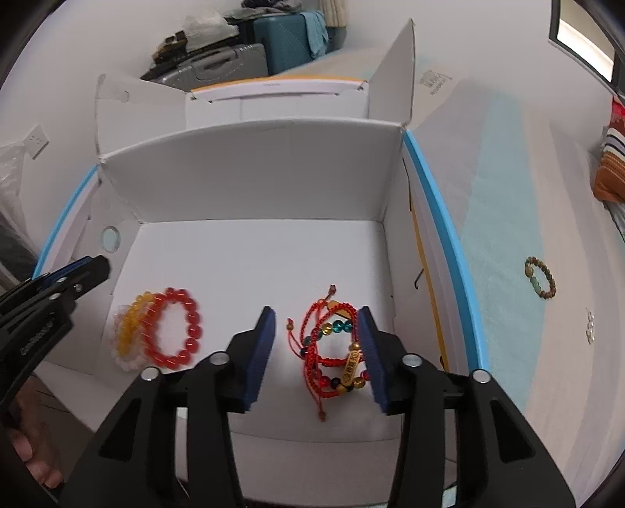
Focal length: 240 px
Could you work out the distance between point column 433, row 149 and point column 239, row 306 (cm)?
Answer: ~40.5 centimetres.
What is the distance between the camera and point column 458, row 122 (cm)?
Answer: ~47.2 centimetres.
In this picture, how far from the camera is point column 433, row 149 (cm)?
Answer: ~37.6 centimetres.
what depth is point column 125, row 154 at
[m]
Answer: ~0.181 metres.
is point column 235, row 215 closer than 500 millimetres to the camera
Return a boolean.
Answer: True
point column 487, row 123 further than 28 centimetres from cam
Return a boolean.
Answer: True
